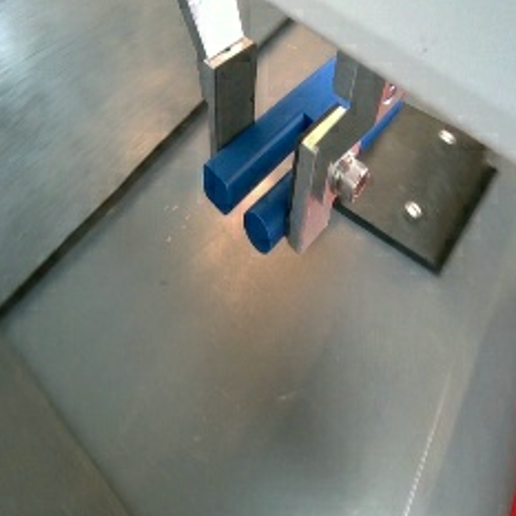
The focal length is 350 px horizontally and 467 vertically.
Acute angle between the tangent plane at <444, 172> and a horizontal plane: 1°
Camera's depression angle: 54°
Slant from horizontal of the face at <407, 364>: 0°
